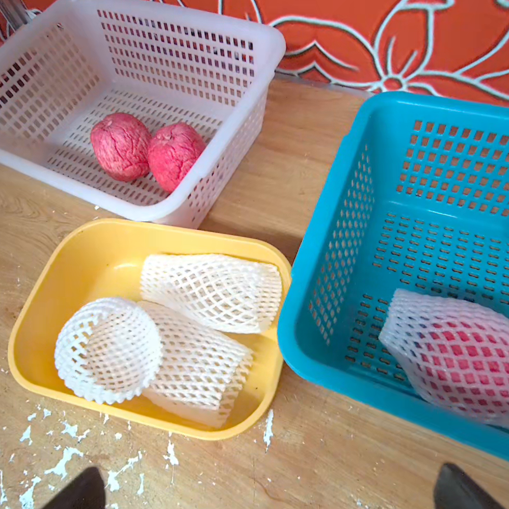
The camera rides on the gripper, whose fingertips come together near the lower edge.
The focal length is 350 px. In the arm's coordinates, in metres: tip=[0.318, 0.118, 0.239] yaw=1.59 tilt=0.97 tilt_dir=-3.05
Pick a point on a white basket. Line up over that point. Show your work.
White basket: pixel (272, 52)
Going straight down, the gripper lands at: (302, 487)
Error right in the picture ~ -0.013 m
Error up in the picture ~ 0.383 m
Picture right, in the arm's axes = (cos(yaw), sin(yaw)) = (cos(1.59), sin(1.59)) = (-0.019, 1.000)
Picture up, in the arm's axes = (-sin(yaw), cos(yaw)) = (-1.000, -0.019)
Move = error right * picture right + error up * picture up = -0.013 * (-0.019, 1.000) + 0.383 * (-1.000, -0.019) = (-0.383, -0.020) m
New position = tip + move = (0.318, 0.118) + (-0.383, -0.020) = (-0.065, 0.098) m
Distance to move = sqrt((-0.383)**2 + (-0.020)**2) = 0.384 m
Already lined up (within 0.02 m)? 0.384 >= 0.02, so no
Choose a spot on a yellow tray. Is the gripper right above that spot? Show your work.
Yellow tray: pixel (86, 272)
Going straight down, the gripper lands at: (302, 487)
Error right in the picture ~ -0.222 m
Error up in the picture ~ 0.188 m
Picture right, in the arm's axes = (cos(yaw), sin(yaw)) = (cos(1.59), sin(1.59)) = (-0.019, 1.000)
Picture up, in the arm's axes = (-sin(yaw), cos(yaw)) = (-1.000, -0.019)
Move = error right * picture right + error up * picture up = -0.222 * (-0.019, 1.000) + 0.188 * (-1.000, -0.019) = (-0.184, -0.226) m
New position = tip + move = (0.318, 0.118) + (-0.184, -0.226) = (0.134, -0.108) m
Distance to move = sqrt((-0.184)**2 + (-0.226)**2) = 0.291 m
Lined up (within 0.02 m)? 0.291 >= 0.02, so no
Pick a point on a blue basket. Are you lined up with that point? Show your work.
Blue basket: pixel (482, 112)
Going straight down, the gripper lands at: (302, 487)
Error right in the picture ~ 0.169 m
Error up in the picture ~ 0.265 m
Picture right, in the arm's axes = (cos(yaw), sin(yaw)) = (cos(1.59), sin(1.59)) = (-0.019, 1.000)
Picture up, in the arm's axes = (-sin(yaw), cos(yaw)) = (-1.000, -0.019)
Move = error right * picture right + error up * picture up = 0.169 * (-0.019, 1.000) + 0.265 * (-1.000, -0.019) = (-0.268, 0.164) m
New position = tip + move = (0.318, 0.118) + (-0.268, 0.164) = (0.050, 0.282) m
Distance to move = sqrt((-0.268)**2 + 0.164**2) = 0.314 m
Lined up (within 0.02 m)? 0.314 >= 0.02, so no
